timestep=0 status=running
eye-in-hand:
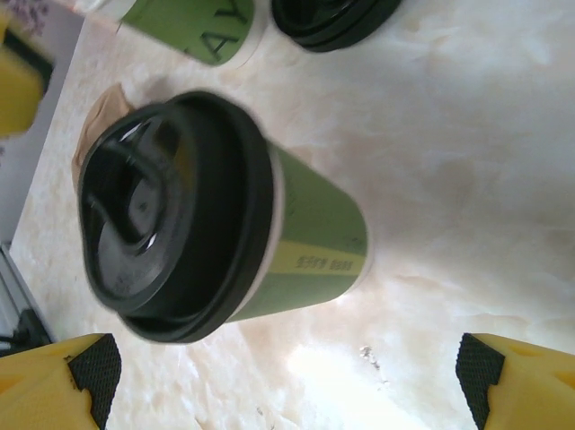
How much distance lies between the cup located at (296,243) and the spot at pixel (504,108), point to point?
The 3D distance between the cup located at (296,243) and the spot at pixel (504,108) comes to 4.8 inches.
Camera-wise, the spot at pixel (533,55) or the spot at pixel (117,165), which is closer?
The spot at pixel (533,55) and the spot at pixel (117,165) differ in depth, and the closer of them is the spot at pixel (117,165).
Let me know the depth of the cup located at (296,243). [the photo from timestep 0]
The distance from the camera to the cup located at (296,243) is 4.7 inches.
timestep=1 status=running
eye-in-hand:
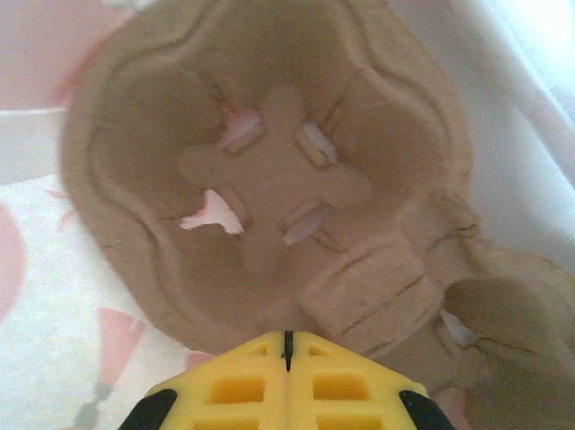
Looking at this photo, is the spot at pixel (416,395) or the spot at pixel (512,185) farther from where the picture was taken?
In this photo, of the spot at pixel (416,395) and the spot at pixel (512,185), the more distant one is the spot at pixel (512,185).
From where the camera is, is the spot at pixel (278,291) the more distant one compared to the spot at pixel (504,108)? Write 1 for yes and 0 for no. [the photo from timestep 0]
0
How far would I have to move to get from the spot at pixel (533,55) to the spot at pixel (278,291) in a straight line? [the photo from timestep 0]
Measured in 3D, the distance from the spot at pixel (533,55) to the spot at pixel (278,291) is 6.2 inches.
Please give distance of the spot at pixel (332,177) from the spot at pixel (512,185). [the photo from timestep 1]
Measured point to point, the spot at pixel (332,177) and the spot at pixel (512,185) are 2.7 inches apart.
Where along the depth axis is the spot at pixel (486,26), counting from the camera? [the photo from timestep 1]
The spot at pixel (486,26) appears at a camera distance of 4.8 inches.
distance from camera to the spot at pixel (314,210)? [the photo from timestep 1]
The image puts the spot at pixel (314,210) at a depth of 5.8 inches.
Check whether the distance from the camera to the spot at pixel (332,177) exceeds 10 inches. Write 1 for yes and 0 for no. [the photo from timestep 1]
0
